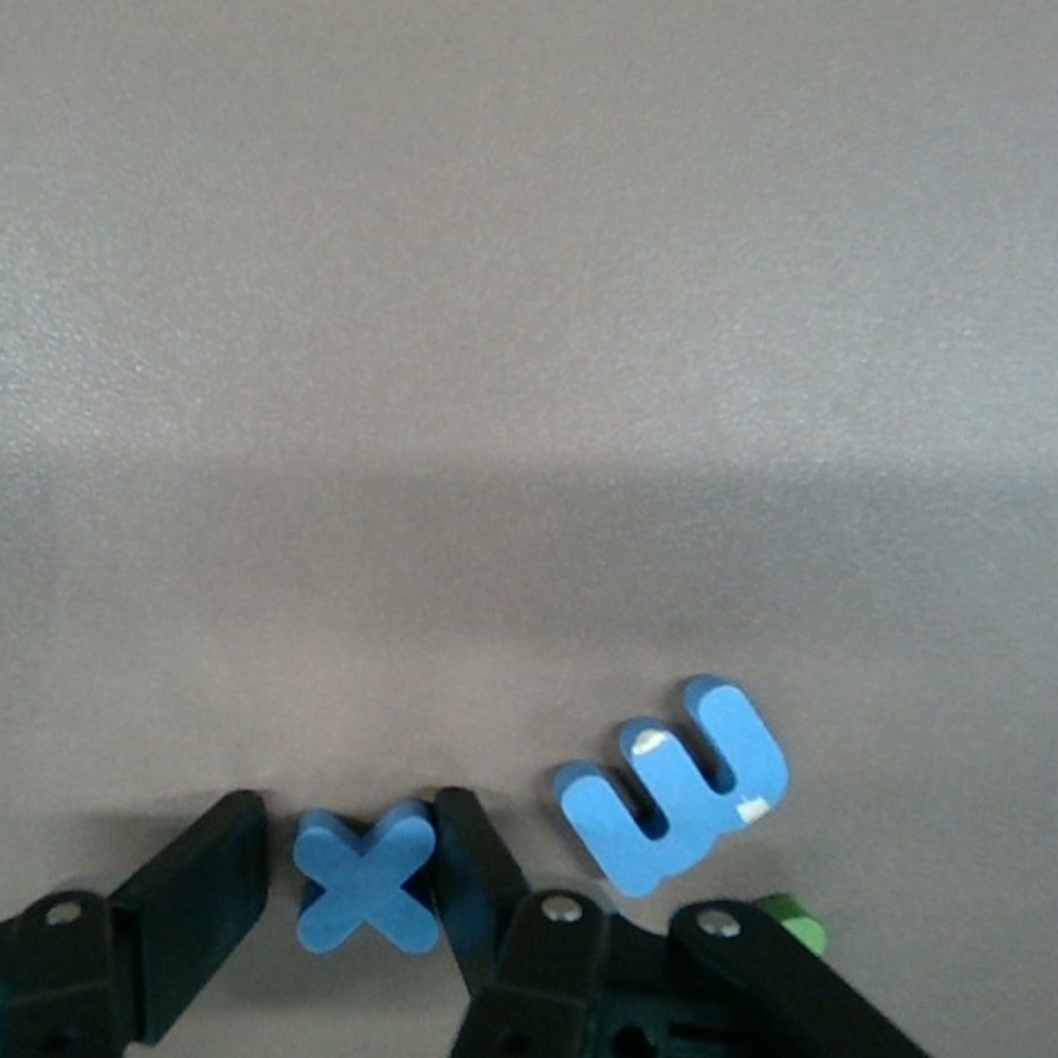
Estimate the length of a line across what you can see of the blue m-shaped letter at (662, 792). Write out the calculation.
Real span ≈ 3.7 cm
Opposite edges: (585, 844), (764, 724)
Span in the image = √((764 − 585)² + (844 − 724)²) = 216 px
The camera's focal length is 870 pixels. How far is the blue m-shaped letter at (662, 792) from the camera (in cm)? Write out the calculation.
Depth = focal length × real span ÷ span in the image = 870 × 3.7 ÷ 216 = 14.9 cm
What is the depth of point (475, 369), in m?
0.146
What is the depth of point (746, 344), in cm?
14.8
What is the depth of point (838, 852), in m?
0.156
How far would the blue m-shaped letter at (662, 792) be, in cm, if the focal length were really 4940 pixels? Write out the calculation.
Depth = focal length × real span ÷ span in the image = 4940 × 3.7 ÷ 216 = 84.6 cm
